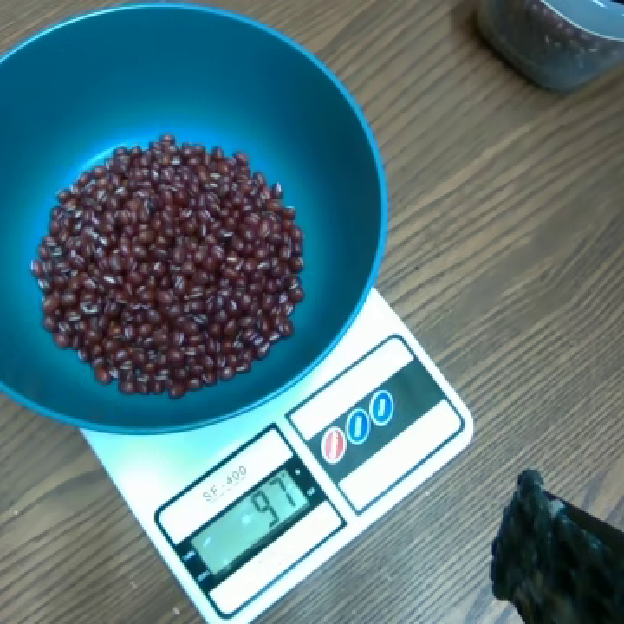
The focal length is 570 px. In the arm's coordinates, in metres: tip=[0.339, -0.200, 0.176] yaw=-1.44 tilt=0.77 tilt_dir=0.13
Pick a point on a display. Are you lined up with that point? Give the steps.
Display: pixel (248, 522)
Spot straight below the gripper: (236, 503)
Offset right in the image ≈ 0.005 m
Offset up in the image ≈ -0.008 m
Image right, in the arm's axes = (cos(yaw), sin(yaw)) = (cos(-1.44), sin(-1.44)) = (0.130, -0.991)
Image up, in the arm's axes = (-sin(yaw), cos(yaw)) = (0.991, 0.130)
Move = offset right · image right + offset up · image up = 0.005 · (0.130, -0.991) + (-0.008) · (0.991, 0.130) = (-0.007, -0.006) m
Goal = tip + move = (0.339, -0.200) + (-0.007, -0.006) = (0.332, -0.206) m
Length of the move = √((-0.007)² + (-0.006)²) = 0.009 m
Lined up (within 0.02 m)? 0.009 < 0.02, so yes
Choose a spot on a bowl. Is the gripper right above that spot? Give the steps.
Bowl: pixel (326, 158)
Spot straight below the gripper: (236, 503)
Offset right in the image ≈ 0.035 m
Offset up in the image ≈ 0.137 m
Image right, in the arm's axes = (cos(yaw), sin(yaw)) = (cos(-1.44), sin(-1.44)) = (0.130, -0.991)
Image up, in the arm's axes = (-sin(yaw), cos(yaw)) = (0.991, 0.130)
Move = offset right · image right + offset up · image up = 0.035 · (0.130, -0.991) + 0.137 · (0.991, 0.130) = (0.140, -0.017) m
Goal = tip + move = (0.339, -0.200) + (0.140, -0.017) = (0.479, -0.217) m
Length of the move = √(0.140² + (-0.017)²) = 0.141 m
Lined up (within 0.02 m)? 0.141 ≥ 0.02, so no
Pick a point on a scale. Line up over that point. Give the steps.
Scale: pixel (361, 435)
Spot straight below the gripper: (236, 503)
Offset right in the image ≈ 0.057 m
Offset up in the image ≈ 0.031 m
Image right, in the arm's axes = (cos(yaw), sin(yaw)) = (cos(-1.44), sin(-1.44)) = (0.130, -0.991)
Image up, in the arm's axes = (-sin(yaw), cos(yaw)) = (0.991, 0.130)
Move = offset right · image right + offset up · image up = 0.057 · (0.130, -0.991) + 0.031 · (0.991, 0.130) = (0.038, -0.052) m
Goal = tip + move = (0.339, -0.200) + (0.038, -0.052) = (0.377, -0.252) m
Length of the move = √(0.038² + (-0.052)²) = 0.064 m
Lined up before the move (within 0.02 m)? 0.064 ≥ 0.02, so no
